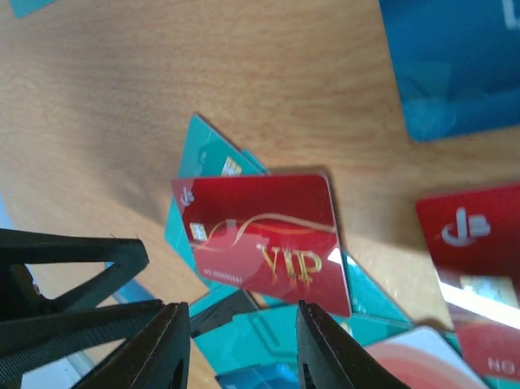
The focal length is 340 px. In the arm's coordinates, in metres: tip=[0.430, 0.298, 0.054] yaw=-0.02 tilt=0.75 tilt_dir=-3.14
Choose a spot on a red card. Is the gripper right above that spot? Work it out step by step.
Red card: pixel (263, 236)
Spot straight below the gripper: (317, 259)
Error right in the picture ≈ -0.025 m
Error up in the picture ≈ 0.000 m
Picture right, in the arm's axes = (cos(yaw), sin(yaw)) = (cos(-0.02), sin(-0.02)) = (1.000, -0.020)
Picture up, in the arm's axes = (-sin(yaw), cos(yaw)) = (0.020, 1.000)
Move = error right * picture right + error up * picture up = -0.025 * (1.000, -0.020) + 0.000 * (0.020, 1.000) = (-0.025, 0.001) m
New position = tip + move = (0.430, 0.298) + (-0.025, 0.001) = (0.405, 0.299) m
Distance to move = sqrt((-0.025)^2 + 0.001^2) = 0.025 m
Lined up (within 0.02 m)? 0.025 >= 0.02, so no
